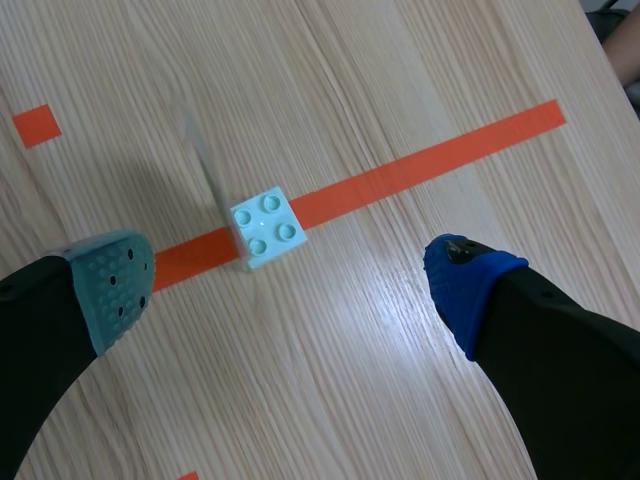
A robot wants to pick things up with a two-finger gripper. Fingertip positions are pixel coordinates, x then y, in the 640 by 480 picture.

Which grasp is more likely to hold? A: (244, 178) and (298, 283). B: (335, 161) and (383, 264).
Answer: A

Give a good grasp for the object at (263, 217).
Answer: [[222, 253], [305, 214]]

